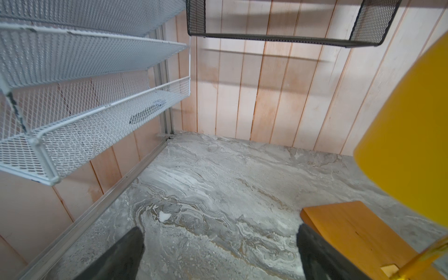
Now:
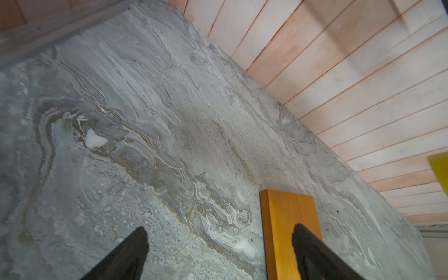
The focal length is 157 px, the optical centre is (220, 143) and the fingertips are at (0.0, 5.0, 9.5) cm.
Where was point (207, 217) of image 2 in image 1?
[258, 249]
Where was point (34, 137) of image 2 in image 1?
[134, 225]
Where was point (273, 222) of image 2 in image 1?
[323, 233]
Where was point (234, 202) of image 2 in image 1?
[278, 231]
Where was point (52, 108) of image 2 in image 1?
[140, 207]
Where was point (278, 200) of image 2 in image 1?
[319, 213]
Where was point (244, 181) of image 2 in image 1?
[281, 211]
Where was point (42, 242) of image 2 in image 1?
out of view
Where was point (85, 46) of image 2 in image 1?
[150, 170]
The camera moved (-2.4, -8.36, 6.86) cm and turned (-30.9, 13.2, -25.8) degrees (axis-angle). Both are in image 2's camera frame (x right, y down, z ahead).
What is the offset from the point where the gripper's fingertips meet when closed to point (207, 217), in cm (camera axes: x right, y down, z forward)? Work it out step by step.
In image 1: (258, 249)
Lens distortion: small
Corrected for the turn = (258, 249) rotated by (30.9, -13.2, 25.8) degrees = (194, 151)
Shift in y = 151 - 217 = -66 px
Pixels from centre = 151 - 143 = 8 px
Depth = (focal length × move down - pixels from centre × move ahead) / shift = (157 × (-8.36) - 8 × 6.86) / (-66) = (-1312.52 - 54.88) / (-66) = -1367.4 / (-66) = 20.7 cm
Right of the camera ≈ -1.6 cm
Down from the camera ≈ 9.2 cm
From the fingertips = (right, down, depth) - fingertips = (-1.6, 9.2, 20.7) - (0.0, 5.0, 9.5) = (-1.6, 4.2, 11.2) cm
Between the fingers? no
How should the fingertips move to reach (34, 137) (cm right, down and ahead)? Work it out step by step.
In image 1: (134, 225)
Lens distortion: small, but non-square pixels can throw off triangulation
Depth by eye ≈ 14.7 cm
Right of the camera = (x - centre x) × depth / focal length = (34 - 220) × 14.7 / 157 = -17.4 cm
Down from the camera = (y - centre y) × depth / focal length = (137 - 143) × 14.7 / 157 = -0.6 cm
From the fingertips = (right, down, depth) - fingertips = (-17.4, -0.6, 14.7) - (0.0, 5.0, 9.5) = (-17.4, -5.6, 5.2) cm
Between the fingers? no
